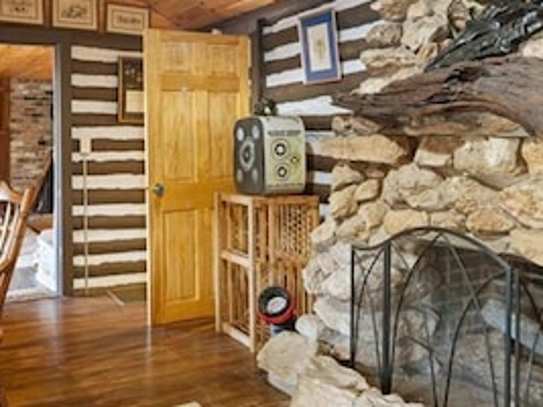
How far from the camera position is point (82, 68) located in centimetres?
561

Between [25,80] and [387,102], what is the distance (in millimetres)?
8503

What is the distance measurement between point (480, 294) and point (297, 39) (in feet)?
8.37

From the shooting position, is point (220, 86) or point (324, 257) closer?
point (324, 257)

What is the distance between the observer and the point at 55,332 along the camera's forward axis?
15.0ft

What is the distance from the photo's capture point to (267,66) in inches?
204

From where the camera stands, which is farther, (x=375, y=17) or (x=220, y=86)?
(x=220, y=86)

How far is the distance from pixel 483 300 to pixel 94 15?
4.06m

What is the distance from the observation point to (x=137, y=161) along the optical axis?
5.98 metres

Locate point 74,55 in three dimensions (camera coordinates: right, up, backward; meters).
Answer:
(-1.71, 1.27, -5.55)

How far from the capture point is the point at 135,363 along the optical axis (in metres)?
3.99

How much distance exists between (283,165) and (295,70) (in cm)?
92

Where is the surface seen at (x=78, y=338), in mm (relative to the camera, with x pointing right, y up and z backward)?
(-1344, -937, -4439)

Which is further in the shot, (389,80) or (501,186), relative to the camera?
(389,80)

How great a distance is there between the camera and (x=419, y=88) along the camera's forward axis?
2782 millimetres

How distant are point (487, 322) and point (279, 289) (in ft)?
4.96

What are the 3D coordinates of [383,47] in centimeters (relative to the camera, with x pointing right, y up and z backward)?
(54, 78, -342)

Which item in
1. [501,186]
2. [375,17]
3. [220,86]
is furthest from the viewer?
[220,86]

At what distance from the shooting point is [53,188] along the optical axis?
563 centimetres

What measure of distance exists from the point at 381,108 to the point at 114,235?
11.6 feet

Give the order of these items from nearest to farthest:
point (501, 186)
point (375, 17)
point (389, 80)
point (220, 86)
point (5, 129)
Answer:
1. point (501, 186)
2. point (389, 80)
3. point (375, 17)
4. point (220, 86)
5. point (5, 129)

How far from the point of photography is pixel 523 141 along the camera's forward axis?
261 cm

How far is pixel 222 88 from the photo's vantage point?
200 inches
